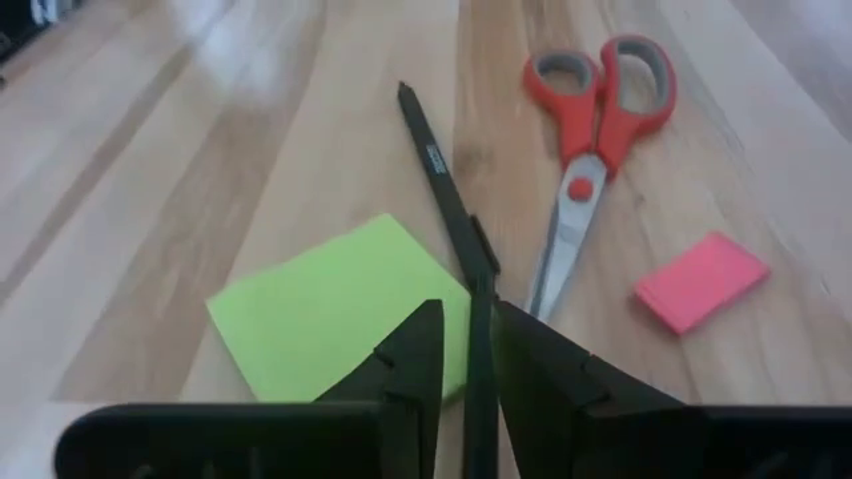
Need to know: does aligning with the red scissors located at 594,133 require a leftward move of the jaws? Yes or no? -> no
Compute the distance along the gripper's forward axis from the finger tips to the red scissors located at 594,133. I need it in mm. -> 106 mm
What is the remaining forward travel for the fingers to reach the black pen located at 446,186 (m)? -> 0.086 m
